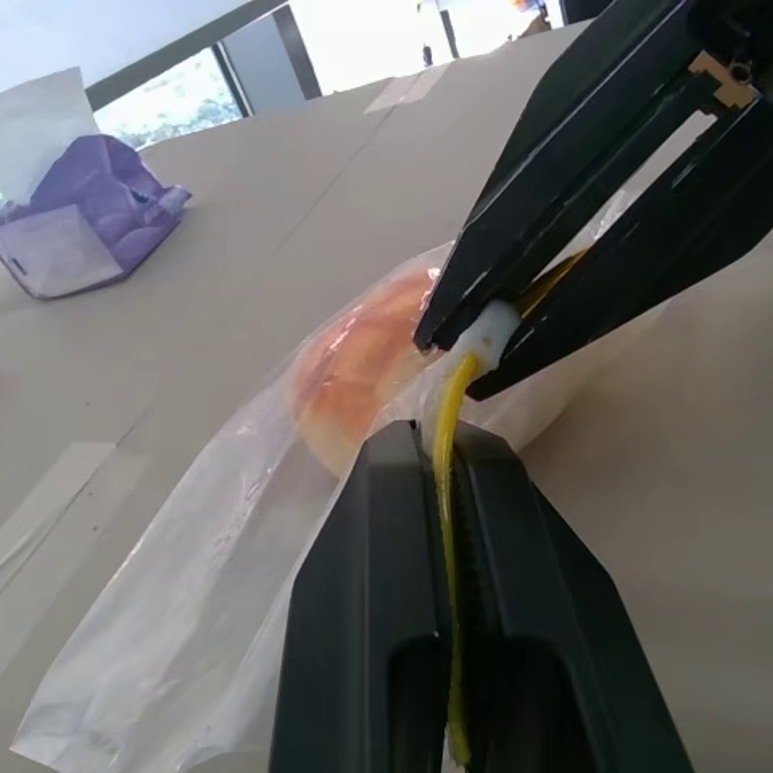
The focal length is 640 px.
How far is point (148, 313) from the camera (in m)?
0.380
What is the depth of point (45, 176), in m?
0.427
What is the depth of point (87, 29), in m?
0.855
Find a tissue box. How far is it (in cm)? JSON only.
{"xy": [99, 213], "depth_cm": 41.2}
